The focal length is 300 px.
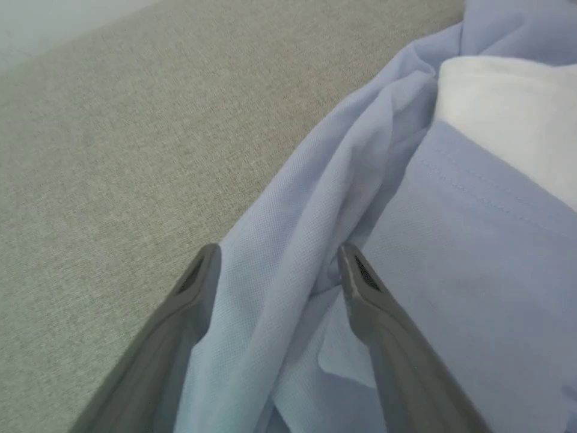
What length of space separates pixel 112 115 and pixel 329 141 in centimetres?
14.6

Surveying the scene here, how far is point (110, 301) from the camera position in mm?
143

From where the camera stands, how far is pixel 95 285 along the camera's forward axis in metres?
0.146

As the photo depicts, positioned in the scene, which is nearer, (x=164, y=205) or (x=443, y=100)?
(x=443, y=100)

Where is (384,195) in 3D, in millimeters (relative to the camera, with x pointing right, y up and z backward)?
(45, 10, -140)

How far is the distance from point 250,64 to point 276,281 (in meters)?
0.152

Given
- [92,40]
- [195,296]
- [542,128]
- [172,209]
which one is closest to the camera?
[195,296]

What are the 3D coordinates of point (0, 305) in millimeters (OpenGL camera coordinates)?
(-147, -46, -146)

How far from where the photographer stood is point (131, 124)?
0.184 m

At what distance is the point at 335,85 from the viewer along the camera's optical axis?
18.4 cm

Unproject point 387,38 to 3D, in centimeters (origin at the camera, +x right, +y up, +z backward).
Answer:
(6.9, 12.4, -20.0)

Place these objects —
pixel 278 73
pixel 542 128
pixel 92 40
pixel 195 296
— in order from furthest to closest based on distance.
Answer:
1. pixel 92 40
2. pixel 278 73
3. pixel 542 128
4. pixel 195 296

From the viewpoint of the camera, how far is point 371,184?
5.32 inches

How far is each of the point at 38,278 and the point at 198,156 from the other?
0.104m

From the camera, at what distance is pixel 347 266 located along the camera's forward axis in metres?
0.092

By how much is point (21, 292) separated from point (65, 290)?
2.5 centimetres

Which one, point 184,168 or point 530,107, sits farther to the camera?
point 184,168

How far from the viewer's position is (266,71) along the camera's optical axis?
7.60 inches

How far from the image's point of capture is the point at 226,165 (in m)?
0.166

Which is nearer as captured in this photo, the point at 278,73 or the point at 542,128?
the point at 542,128

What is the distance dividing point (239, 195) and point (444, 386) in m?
0.124

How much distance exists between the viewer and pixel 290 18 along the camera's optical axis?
21.7cm

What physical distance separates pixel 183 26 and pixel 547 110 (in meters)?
0.243
